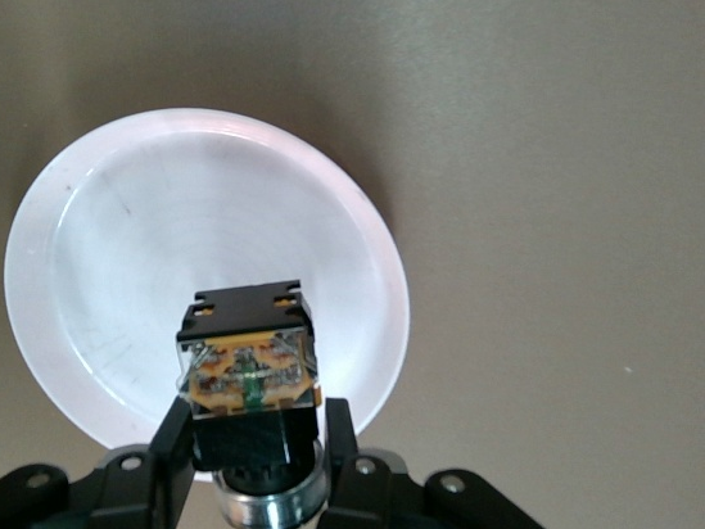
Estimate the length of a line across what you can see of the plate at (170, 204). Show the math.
Actual size ≈ 18.3 cm
Edge pixels: (6, 287), (399, 261)
Apparent size = √((399 − 6)² + (287 − 261)²) = 394 px
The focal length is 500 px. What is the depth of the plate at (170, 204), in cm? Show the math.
Depth = focal length × actual size ÷ apparent size = 500 × 18.3 ÷ 394 = 23.2 cm
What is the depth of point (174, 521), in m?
0.127
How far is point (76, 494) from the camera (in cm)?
11.2
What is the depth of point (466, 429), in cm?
25.6
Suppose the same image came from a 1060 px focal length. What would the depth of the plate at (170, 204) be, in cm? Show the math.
Depth = focal length × actual size ÷ apparent size = 1060 × 18.3 ÷ 394 = 49.2 cm
